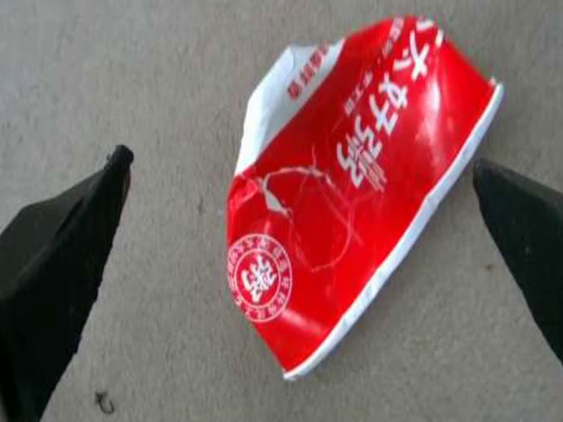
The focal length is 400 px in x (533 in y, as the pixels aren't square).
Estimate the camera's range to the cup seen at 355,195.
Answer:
19.6 centimeters
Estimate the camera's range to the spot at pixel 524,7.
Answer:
21.1 centimeters
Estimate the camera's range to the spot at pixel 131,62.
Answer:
31.3 centimeters
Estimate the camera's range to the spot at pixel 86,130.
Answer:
32.1 centimeters
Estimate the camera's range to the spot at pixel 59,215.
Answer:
9.2 centimeters
